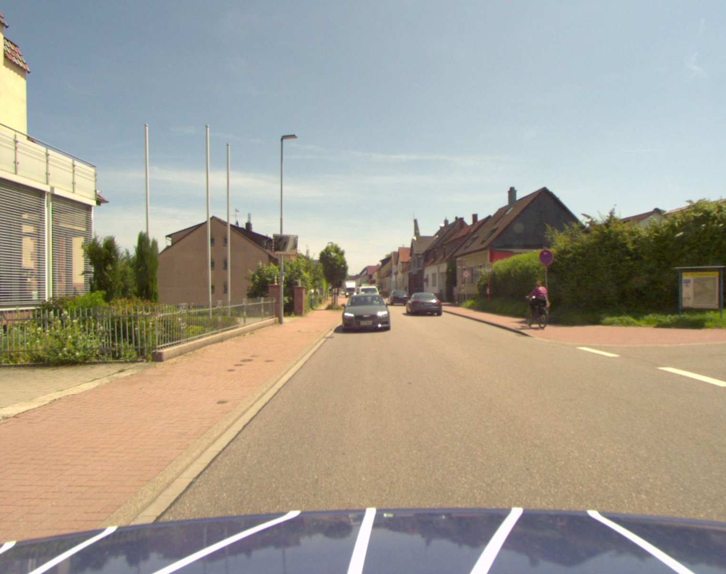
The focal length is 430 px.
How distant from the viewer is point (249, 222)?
55646 millimetres

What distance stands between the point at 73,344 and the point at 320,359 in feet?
16.8

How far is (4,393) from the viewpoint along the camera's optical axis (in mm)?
7195

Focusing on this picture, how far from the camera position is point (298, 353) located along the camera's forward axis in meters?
11.2

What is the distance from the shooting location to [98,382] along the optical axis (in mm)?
7674

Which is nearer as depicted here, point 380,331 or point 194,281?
point 380,331

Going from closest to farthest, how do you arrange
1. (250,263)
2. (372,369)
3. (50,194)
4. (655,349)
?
(372,369), (655,349), (50,194), (250,263)

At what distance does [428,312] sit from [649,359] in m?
14.8

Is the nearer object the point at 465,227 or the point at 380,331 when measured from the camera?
the point at 380,331

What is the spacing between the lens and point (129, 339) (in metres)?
9.76

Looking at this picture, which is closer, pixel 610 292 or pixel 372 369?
pixel 372 369

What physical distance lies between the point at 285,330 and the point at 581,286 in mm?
11734

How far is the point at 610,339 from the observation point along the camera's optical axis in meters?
12.4

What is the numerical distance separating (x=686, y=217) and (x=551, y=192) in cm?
2106

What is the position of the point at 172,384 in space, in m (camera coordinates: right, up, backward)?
(-3.34, -1.71, -7.69)

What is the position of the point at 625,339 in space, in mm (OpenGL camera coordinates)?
(7525, -1514, -12145)

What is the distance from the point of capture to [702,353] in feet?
31.3

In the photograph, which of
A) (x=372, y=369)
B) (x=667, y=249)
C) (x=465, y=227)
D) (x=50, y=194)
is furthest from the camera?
(x=465, y=227)

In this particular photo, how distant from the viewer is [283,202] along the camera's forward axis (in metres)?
19.1

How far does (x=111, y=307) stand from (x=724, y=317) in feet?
57.3

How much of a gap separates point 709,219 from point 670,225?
42.5 inches

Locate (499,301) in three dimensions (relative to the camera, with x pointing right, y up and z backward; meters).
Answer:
(8.08, -0.83, -25.17)

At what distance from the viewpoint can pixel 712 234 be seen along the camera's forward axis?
567 inches
